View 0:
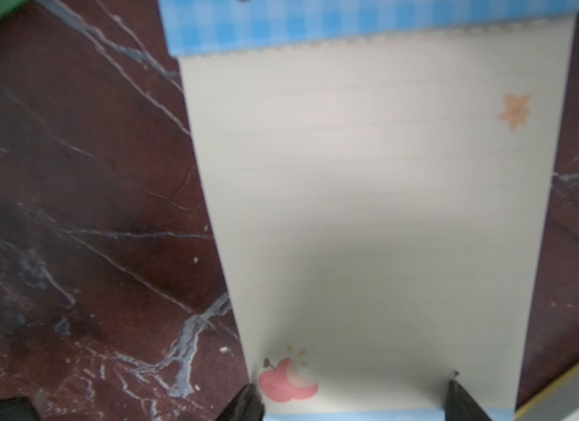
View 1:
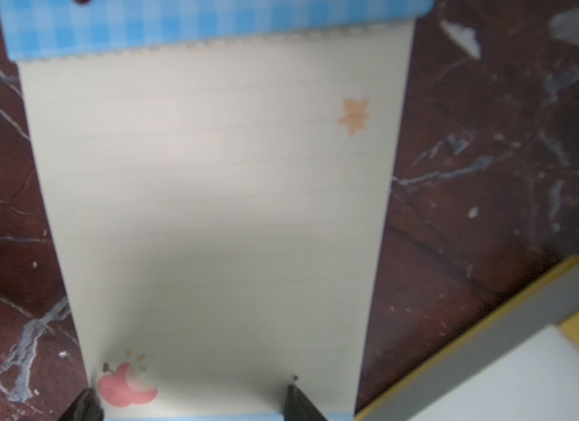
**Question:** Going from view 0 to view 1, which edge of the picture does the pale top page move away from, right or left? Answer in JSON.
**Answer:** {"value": "right"}

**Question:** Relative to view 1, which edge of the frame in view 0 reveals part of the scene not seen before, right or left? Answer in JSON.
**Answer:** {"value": "left"}

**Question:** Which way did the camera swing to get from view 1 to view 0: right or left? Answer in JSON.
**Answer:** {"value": "left"}

